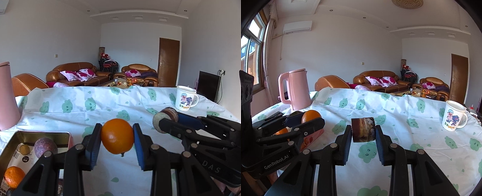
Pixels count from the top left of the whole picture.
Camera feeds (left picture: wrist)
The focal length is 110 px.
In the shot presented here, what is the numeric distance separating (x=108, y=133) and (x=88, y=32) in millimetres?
4413

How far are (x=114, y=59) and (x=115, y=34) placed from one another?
1.17 m

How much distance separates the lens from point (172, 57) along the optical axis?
3835mm

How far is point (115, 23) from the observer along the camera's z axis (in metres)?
4.00

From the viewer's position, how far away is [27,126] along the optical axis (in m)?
0.23

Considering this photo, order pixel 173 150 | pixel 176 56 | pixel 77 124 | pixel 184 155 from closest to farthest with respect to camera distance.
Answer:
pixel 184 155
pixel 173 150
pixel 77 124
pixel 176 56

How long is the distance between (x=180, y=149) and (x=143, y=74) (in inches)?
140.93

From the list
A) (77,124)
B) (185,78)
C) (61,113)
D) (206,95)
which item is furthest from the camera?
(185,78)

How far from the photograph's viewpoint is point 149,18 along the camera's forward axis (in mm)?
3253

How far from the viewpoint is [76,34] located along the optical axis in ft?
9.61

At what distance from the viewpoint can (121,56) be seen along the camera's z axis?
14.303ft

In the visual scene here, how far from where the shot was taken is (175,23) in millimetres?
3122

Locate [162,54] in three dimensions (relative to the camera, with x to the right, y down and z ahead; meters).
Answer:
(1.716, -1.754, 3.916)

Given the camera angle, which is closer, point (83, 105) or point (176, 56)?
point (83, 105)

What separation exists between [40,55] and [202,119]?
9.414 ft

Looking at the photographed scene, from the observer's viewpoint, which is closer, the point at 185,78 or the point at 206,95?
the point at 206,95

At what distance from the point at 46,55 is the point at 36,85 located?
5.504ft

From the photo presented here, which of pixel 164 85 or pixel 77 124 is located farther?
pixel 164 85

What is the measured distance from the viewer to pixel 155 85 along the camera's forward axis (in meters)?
3.30

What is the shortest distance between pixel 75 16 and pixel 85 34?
89.3 cm

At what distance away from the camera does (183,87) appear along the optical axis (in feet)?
1.48

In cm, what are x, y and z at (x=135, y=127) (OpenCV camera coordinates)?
(1.5, 3.0, 10.9)

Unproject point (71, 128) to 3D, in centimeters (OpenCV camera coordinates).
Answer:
(-13.3, 8.3, 26.5)
